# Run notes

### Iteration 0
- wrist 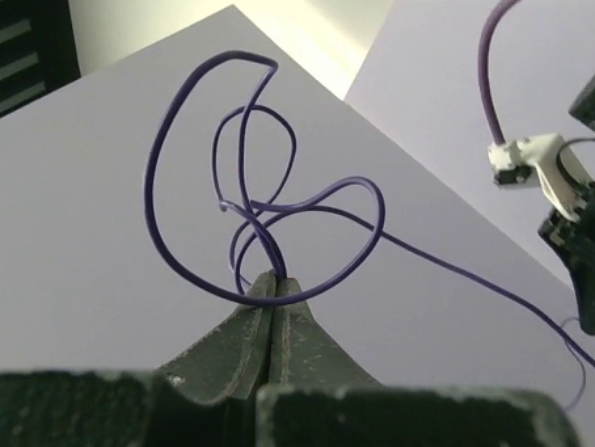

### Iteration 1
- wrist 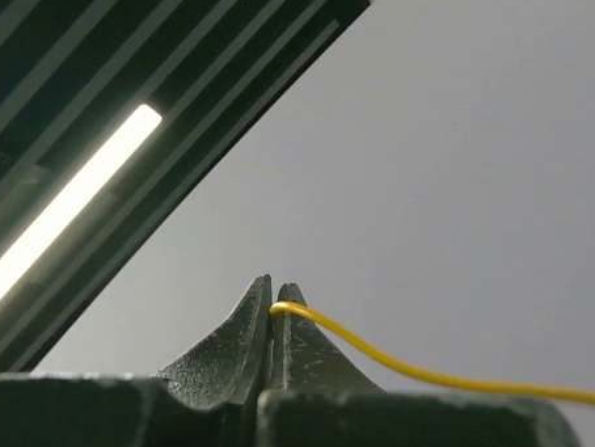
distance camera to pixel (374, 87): 738 mm
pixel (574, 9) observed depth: 676 mm
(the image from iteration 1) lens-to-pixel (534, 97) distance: 655 mm
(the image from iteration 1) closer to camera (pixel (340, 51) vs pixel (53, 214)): pixel (340, 51)
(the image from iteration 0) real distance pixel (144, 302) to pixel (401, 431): 751 mm
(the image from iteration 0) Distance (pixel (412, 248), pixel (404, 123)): 259 mm
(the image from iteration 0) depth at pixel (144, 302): 741 mm
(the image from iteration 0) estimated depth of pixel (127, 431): 33 mm
